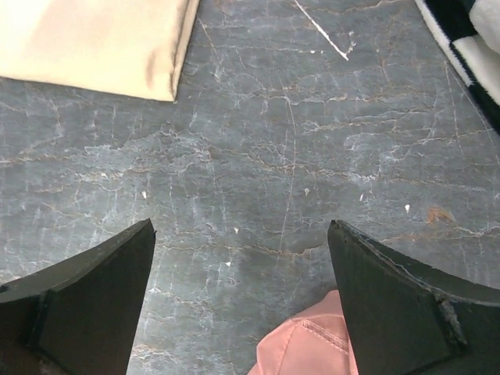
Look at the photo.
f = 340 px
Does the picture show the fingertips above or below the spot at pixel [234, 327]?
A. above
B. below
A.
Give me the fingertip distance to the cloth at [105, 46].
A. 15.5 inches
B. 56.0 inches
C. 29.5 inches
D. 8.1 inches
D.
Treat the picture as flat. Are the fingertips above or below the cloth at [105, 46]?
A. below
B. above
A.
